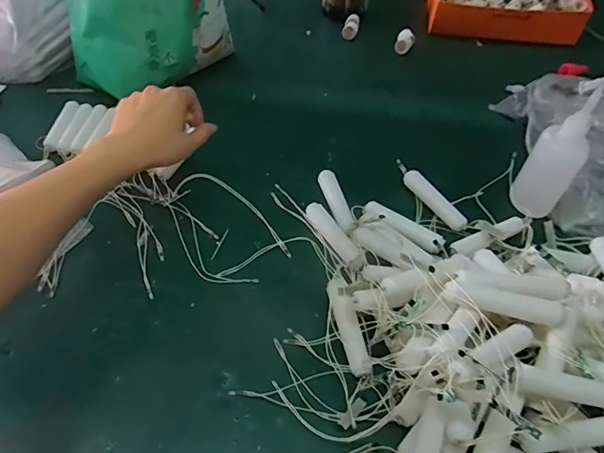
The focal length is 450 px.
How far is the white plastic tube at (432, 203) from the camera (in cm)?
50.0
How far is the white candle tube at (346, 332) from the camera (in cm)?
38.9
